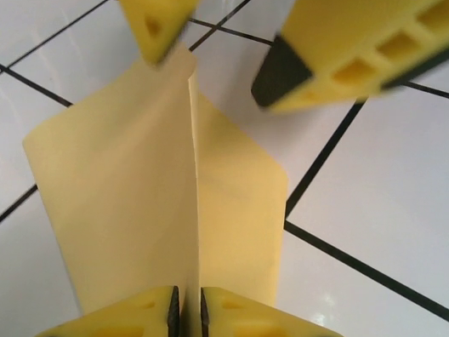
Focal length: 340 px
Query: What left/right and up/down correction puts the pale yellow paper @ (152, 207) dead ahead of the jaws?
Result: Roughly 1.5 cm to the left and 0.0 cm up.
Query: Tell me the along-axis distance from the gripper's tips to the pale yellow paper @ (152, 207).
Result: Estimated 5.1 cm.
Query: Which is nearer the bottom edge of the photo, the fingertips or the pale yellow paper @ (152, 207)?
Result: The fingertips are nearer the bottom of the photo than the pale yellow paper @ (152, 207).
